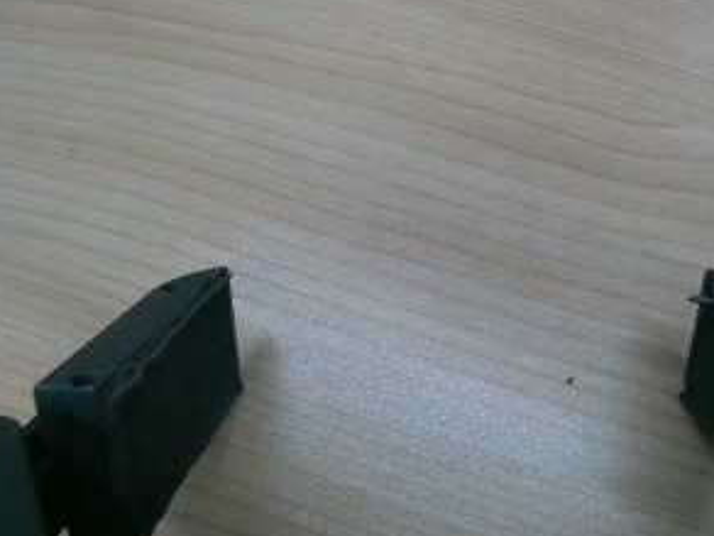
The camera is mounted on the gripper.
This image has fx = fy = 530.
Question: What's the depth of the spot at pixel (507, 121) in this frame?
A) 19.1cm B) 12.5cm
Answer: B)

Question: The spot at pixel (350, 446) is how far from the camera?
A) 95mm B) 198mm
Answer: A)

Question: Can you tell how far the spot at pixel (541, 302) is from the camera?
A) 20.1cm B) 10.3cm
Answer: B)

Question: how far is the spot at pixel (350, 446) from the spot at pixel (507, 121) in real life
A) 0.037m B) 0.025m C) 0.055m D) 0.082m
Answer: D)

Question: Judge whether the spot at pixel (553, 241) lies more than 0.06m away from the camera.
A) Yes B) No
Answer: A)

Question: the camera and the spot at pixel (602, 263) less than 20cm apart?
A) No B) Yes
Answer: B)

